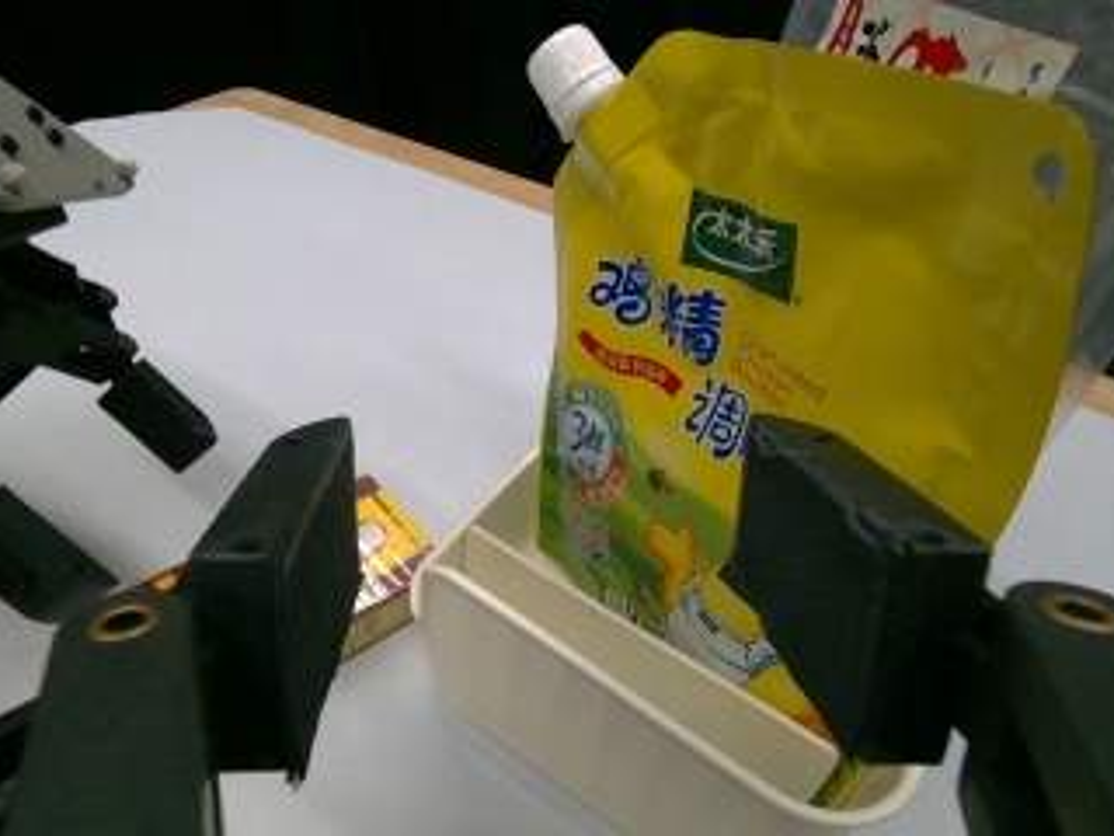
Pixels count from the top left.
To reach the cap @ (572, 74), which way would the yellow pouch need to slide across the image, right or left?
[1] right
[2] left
[2] left
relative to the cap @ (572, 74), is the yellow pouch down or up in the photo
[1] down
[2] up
[1] down
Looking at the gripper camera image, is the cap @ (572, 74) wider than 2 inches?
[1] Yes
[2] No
[2] No
